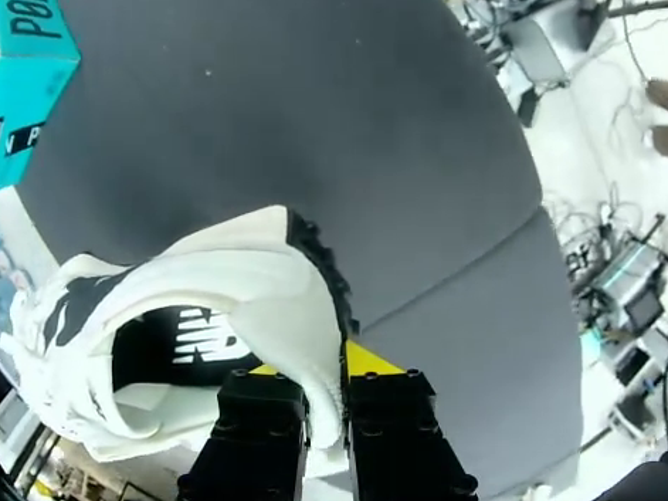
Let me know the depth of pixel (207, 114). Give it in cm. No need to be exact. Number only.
29
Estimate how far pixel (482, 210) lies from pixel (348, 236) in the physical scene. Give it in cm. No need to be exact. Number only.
17
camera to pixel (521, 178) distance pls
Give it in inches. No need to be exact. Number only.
12
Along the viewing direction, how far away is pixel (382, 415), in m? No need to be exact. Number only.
0.08
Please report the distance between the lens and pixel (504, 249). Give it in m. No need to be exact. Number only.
0.35
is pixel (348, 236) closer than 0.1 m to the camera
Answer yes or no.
no
